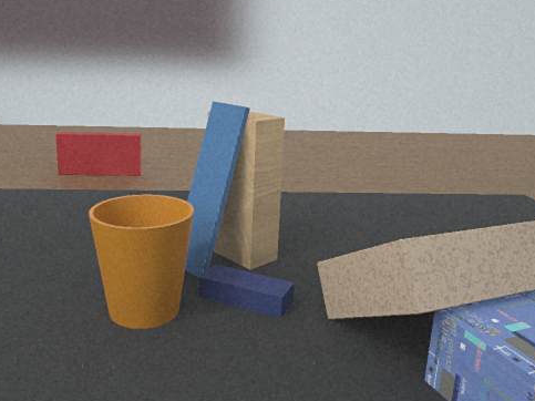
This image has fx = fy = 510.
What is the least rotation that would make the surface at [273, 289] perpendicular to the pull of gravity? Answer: about 2°
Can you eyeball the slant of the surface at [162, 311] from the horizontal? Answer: about 82°
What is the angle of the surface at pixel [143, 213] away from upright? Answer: about 8°
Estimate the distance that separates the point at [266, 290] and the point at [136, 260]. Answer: about 11.8 centimeters
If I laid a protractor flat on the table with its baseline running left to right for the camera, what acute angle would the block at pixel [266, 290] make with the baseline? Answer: about 22°
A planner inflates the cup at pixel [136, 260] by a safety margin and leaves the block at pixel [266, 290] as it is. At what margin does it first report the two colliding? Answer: about 2.0 centimeters
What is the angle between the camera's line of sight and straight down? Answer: about 72°
